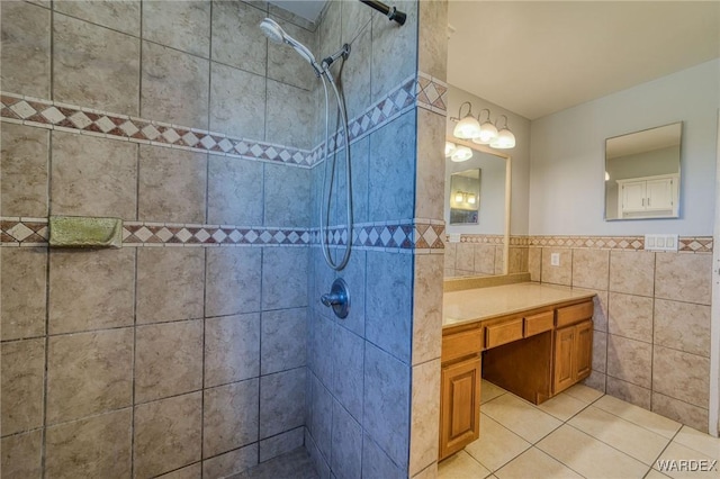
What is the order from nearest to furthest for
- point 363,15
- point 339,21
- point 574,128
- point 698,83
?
1. point 363,15
2. point 339,21
3. point 698,83
4. point 574,128

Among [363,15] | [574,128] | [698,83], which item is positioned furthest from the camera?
[574,128]

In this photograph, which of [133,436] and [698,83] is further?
[698,83]

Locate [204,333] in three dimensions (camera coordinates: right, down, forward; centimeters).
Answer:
(-74, 45, 127)

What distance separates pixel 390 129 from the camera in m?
0.93

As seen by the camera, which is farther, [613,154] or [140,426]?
[613,154]

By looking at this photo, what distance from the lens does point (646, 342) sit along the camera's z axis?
1891 millimetres

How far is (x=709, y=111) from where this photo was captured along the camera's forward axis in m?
1.70

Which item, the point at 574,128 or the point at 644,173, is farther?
the point at 574,128

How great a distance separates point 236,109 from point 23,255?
1002 millimetres

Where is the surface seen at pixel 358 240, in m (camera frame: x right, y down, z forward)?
(-0.01, 0.00, 1.09)

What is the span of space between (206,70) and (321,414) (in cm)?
177

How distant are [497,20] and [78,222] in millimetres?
2171

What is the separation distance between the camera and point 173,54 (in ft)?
3.93

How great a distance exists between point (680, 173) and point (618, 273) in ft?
2.50

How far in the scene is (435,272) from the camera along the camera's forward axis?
874 mm

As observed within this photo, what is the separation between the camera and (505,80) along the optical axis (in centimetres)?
195

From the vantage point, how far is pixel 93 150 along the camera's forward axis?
106cm

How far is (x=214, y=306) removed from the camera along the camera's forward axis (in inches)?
50.9

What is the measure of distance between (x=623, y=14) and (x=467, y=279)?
1724 millimetres

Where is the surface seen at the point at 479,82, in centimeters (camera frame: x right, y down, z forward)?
(89, -117, 199)

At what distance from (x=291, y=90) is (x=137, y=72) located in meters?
0.68

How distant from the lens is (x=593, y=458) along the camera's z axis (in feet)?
4.69
